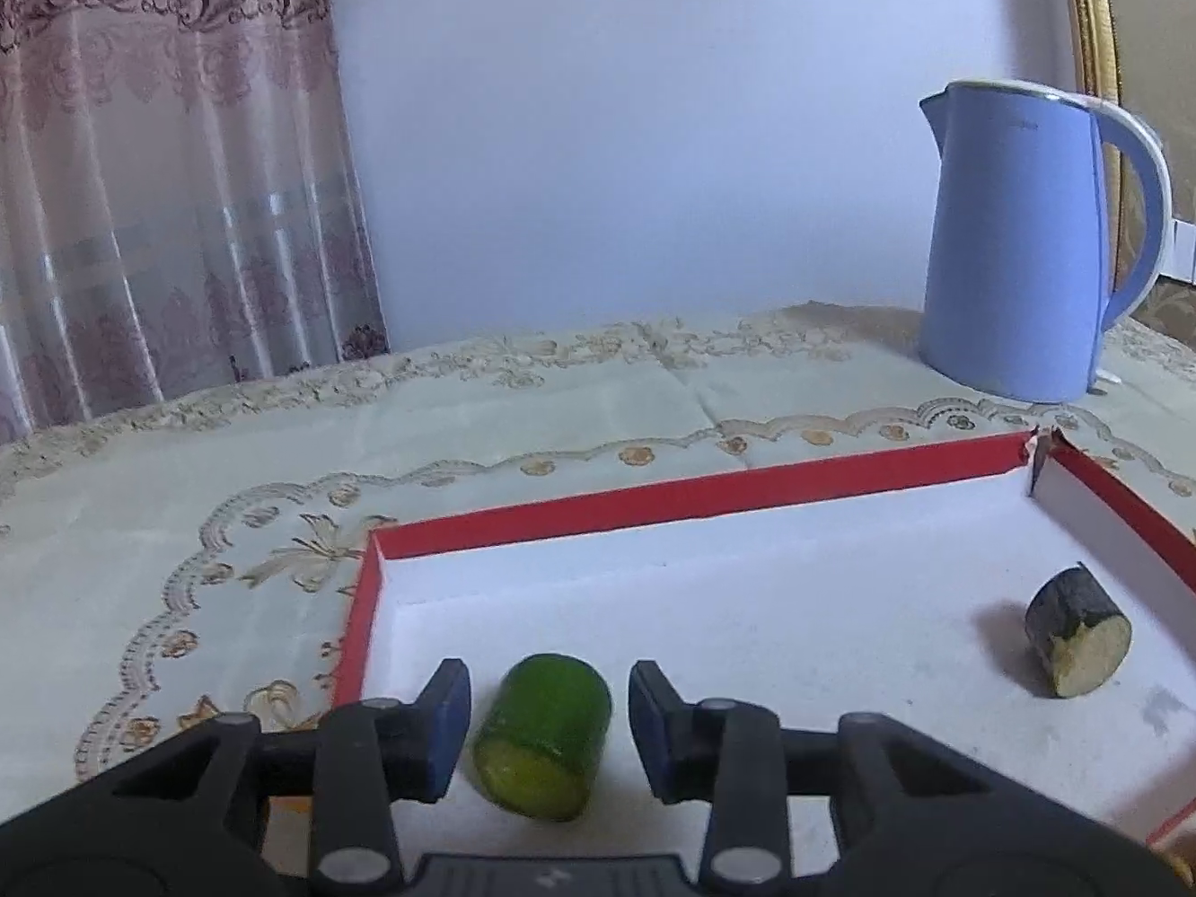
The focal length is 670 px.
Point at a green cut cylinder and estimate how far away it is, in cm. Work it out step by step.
Pixel: (538, 747)
Edge pixels: (486, 717), (602, 752)
Span in pixels = sqrt((602 - 486)^2 + (752 - 717)^2) = 121 px
Physical span: about 3.1 cm
Distance = focal length * physical span / span in pixels = 670 * 3.1 / 121 = 17.2 cm
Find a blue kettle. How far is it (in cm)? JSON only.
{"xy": [1022, 304], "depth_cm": 36.4}
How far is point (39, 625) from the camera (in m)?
0.26
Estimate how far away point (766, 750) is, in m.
0.09
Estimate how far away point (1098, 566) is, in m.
0.22
